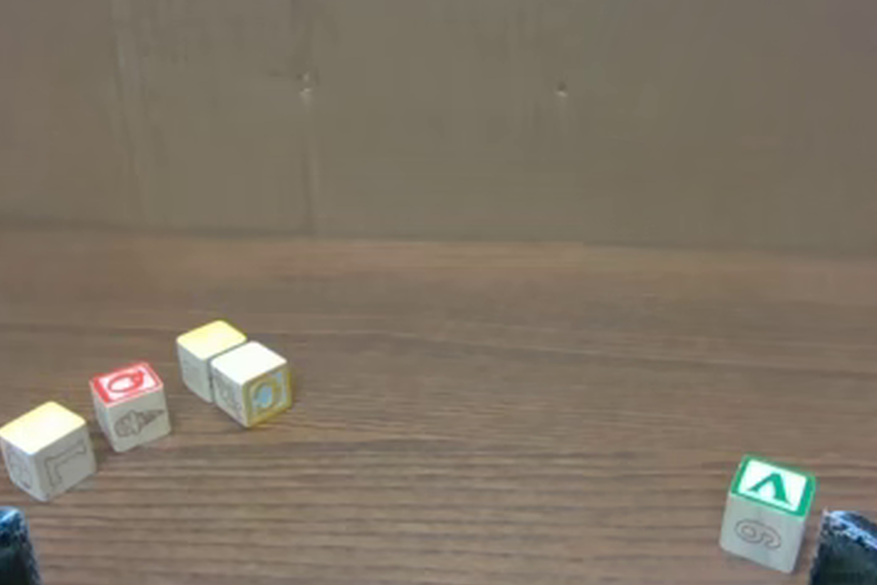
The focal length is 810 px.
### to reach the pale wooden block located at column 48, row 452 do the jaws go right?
no

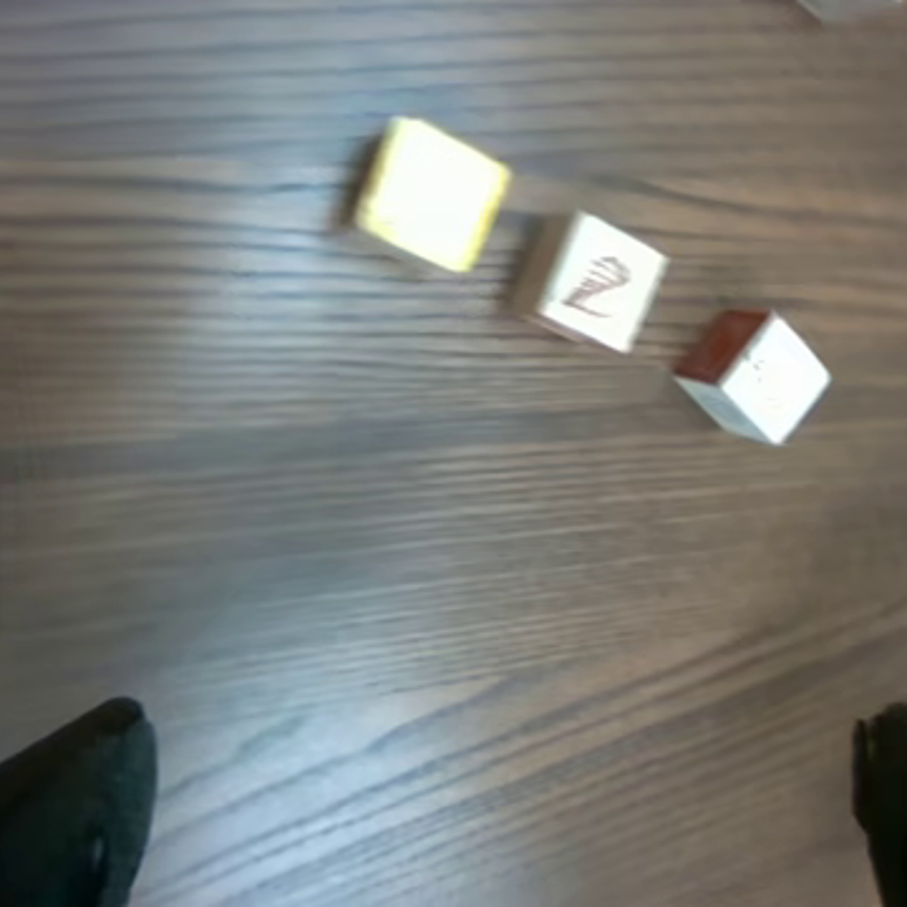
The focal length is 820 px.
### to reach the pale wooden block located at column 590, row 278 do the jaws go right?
yes

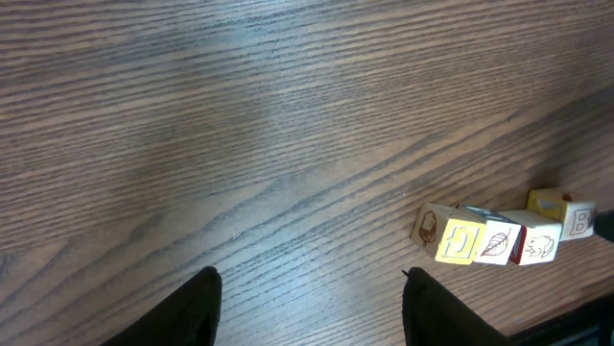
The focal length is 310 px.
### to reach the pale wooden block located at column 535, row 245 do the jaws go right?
yes

